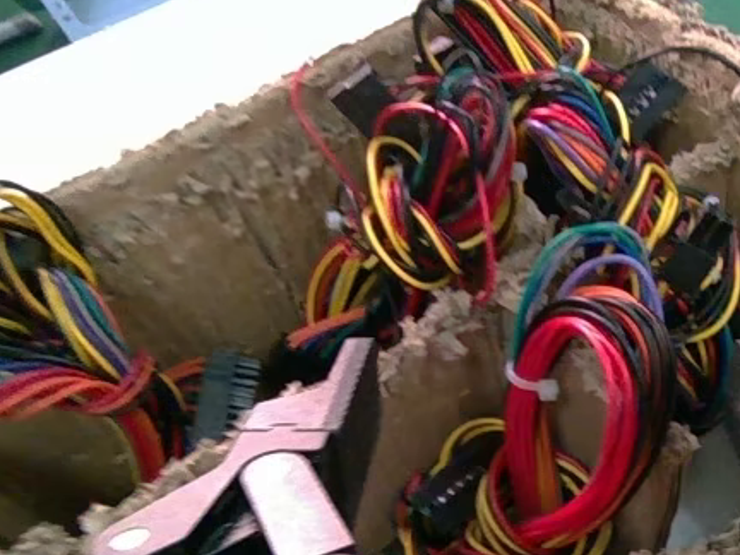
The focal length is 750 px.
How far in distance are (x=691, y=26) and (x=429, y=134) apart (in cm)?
9.0

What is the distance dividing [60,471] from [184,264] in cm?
9.2

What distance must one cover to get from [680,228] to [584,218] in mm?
28

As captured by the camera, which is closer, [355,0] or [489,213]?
[489,213]

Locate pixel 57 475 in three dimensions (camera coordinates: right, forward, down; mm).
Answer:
(-112, 291, 73)

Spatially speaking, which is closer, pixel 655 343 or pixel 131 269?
pixel 655 343

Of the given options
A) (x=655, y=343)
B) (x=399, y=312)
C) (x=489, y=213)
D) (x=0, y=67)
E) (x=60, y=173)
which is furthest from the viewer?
(x=0, y=67)

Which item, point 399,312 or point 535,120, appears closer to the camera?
point 535,120

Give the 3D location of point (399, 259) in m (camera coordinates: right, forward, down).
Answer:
(0.009, 0.221, -0.005)

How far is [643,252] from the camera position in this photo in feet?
0.564

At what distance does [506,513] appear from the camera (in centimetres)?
20.1

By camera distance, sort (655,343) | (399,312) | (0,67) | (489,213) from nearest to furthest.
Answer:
(655,343), (489,213), (399,312), (0,67)

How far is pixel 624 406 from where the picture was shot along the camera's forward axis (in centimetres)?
15.4

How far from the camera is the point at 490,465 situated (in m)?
0.211

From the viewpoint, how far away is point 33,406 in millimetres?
211

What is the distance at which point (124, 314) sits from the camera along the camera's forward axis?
0.884 feet

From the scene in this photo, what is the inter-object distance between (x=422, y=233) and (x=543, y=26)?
0.084 metres

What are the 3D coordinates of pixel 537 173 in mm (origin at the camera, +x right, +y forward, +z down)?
(49, 218, -31)

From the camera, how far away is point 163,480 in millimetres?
202

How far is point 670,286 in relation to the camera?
0.186m

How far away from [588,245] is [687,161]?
65 millimetres

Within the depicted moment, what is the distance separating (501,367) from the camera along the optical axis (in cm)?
21.6

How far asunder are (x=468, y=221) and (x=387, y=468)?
0.078 metres
